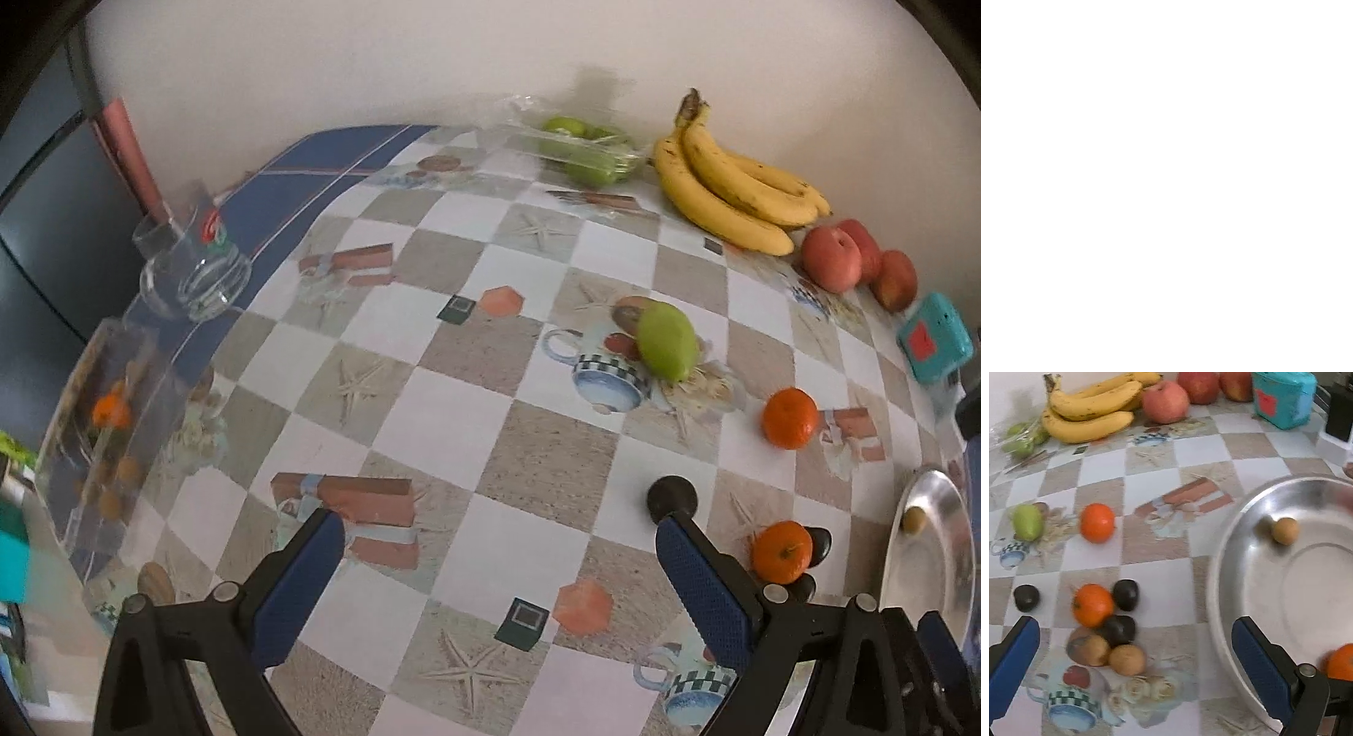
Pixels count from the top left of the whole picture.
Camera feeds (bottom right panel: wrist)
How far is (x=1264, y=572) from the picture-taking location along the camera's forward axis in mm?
205

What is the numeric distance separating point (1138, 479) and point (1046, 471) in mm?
166

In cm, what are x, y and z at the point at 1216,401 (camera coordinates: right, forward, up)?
(8.9, 37.4, 26.7)

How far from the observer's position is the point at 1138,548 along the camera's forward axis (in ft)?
0.782

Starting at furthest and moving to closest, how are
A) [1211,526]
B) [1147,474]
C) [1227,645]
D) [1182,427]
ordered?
[1182,427]
[1147,474]
[1211,526]
[1227,645]

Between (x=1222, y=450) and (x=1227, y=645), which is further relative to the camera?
(x=1222, y=450)

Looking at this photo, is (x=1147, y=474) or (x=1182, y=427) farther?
(x=1182, y=427)

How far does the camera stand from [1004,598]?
0.231 meters

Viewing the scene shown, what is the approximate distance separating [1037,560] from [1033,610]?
0.204ft

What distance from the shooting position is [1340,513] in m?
0.213

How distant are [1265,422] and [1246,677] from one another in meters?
0.340

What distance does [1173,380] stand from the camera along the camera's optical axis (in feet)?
1.319

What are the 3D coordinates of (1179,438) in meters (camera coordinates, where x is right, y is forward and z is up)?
(0.016, 0.319, 0.160)

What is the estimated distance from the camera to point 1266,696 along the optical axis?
0.249 ft

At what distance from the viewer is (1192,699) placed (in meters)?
0.162

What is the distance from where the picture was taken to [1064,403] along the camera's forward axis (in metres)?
0.321

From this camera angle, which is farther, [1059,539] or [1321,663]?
[1059,539]

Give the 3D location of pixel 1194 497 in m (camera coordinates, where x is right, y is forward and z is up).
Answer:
(0.026, 0.260, 0.061)

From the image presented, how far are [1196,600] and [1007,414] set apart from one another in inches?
22.09

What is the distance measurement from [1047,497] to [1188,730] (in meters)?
0.318

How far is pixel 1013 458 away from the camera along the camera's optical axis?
1.300 feet

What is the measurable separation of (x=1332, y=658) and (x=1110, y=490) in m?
0.285

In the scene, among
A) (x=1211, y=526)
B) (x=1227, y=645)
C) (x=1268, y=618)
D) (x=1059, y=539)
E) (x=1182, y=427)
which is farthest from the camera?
(x=1182, y=427)
